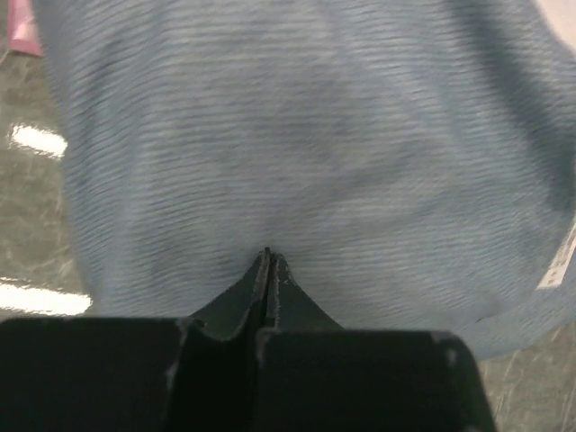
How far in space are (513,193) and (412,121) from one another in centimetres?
6.9

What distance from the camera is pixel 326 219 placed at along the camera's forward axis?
0.502ft

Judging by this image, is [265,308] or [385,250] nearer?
[265,308]

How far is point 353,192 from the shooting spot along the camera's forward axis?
15.0 centimetres

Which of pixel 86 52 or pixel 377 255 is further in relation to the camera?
pixel 377 255

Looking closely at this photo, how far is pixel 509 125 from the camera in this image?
0.522 ft

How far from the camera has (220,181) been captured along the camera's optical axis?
14.1cm

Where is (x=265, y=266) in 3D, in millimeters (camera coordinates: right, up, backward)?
(-8, -17, -125)

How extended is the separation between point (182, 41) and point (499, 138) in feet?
0.47

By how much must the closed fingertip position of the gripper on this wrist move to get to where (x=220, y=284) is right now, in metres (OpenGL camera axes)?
(-0.024, -0.013, -0.011)

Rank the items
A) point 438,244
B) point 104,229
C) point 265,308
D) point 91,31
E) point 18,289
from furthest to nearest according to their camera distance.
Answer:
1. point 18,289
2. point 438,244
3. point 104,229
4. point 91,31
5. point 265,308

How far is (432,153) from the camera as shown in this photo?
5.90 inches

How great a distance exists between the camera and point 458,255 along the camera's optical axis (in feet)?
0.56

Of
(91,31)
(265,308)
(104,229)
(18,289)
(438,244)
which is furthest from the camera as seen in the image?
(18,289)

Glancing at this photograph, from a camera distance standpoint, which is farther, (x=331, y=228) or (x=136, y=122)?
(x=331, y=228)

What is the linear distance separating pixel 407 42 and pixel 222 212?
0.10 meters

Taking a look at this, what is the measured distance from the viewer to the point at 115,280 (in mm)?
151

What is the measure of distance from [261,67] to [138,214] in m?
0.07

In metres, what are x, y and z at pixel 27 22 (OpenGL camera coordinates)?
(-0.204, 0.154, -0.274)

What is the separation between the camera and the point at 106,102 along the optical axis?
5.23 inches

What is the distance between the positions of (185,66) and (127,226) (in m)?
0.07

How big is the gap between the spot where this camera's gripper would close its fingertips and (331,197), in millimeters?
36

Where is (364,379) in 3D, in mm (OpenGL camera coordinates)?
(7, -14, -30)

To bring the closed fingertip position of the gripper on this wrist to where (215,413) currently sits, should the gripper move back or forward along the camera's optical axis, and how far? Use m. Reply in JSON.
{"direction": "back", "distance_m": 0.096}

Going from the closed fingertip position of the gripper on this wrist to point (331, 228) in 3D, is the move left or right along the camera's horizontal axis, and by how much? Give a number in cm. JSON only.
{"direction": "right", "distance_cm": 2.6}

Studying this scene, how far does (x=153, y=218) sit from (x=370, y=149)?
0.09 meters

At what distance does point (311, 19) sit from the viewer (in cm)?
13.1
